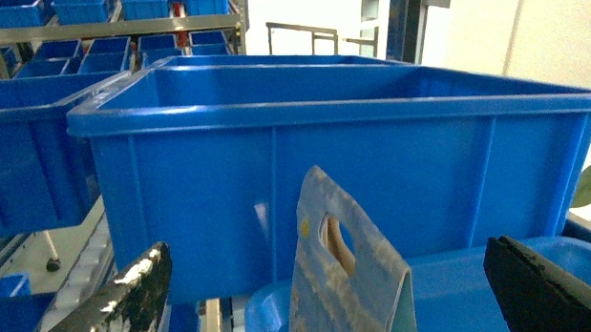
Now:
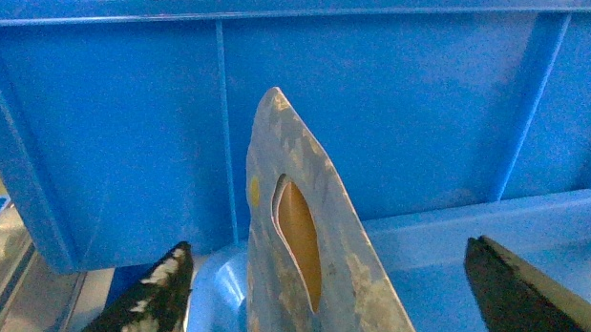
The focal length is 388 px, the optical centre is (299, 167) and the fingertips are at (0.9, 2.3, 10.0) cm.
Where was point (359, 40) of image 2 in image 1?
[364, 136]
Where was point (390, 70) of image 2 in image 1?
[384, 155]
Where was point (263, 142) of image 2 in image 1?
[310, 197]
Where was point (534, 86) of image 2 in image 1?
[481, 163]
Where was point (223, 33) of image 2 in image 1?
[276, 135]
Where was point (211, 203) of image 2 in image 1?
[257, 255]
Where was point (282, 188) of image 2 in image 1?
[325, 221]
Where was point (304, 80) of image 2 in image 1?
[326, 164]
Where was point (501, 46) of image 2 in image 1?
[456, 137]
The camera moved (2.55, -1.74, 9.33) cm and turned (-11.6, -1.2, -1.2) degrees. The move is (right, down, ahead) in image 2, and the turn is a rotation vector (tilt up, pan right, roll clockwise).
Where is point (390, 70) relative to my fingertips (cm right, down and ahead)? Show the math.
In image 1: (384, 155)
Lens distortion: small
Without the rotation = (384, 155) rotated by (11.6, 1.2, 1.2) degrees = (396, 76)
Disparity in x = 396 − 390 = 6 px, too small to triangulate
Estimated depth ≈ 21.4 cm
Right of the camera = (x − centre x) × depth / focal length = (390 − 299) × 21.4 / 388 = 5.0 cm
Down from the camera = (y − centre y) × depth / focal length = (70 − 167) × 21.4 / 388 = -5.3 cm
Offset = (right, down, depth) − fingertips = (5.0, -5.3, 21.4) − (0.9, 2.3, 10.0) = (4.1, -7.6, 11.4) cm
Between the fingers? no
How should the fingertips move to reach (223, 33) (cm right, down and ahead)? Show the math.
In image 1: (276, 135)
Lens distortion: small
Without the rotation = (276, 135) rotated by (11.6, 1.2, 1.2) degrees = (285, 53)
Disparity in x = 285 − 223 = 62 px
Pixels from centre = 285 − 299 = -14 px
Depth = (focal length × move right − pixels from centre × move ahead) / disparity = (388 × 2.55 − (-14) × 9.33) / 62 = (989.4 − (-130.62)) / 62 = 1120.02 / 62 = 18.1 cm
Right of the camera = (x − centre x) × depth / focal length = (223 − 299) × 18.1 / 388 = -3.5 cm
Down from the camera = (y − centre y) × depth / focal length = (33 − 167) × 18.1 / 388 = -6.3 cm
Offset = (right, down, depth) − fingertips = (-3.5, -6.3, 18.1) − (0.9, 2.3, 10.0) = (-4.4, -8.6, 8.1) cm
Between the fingers? no
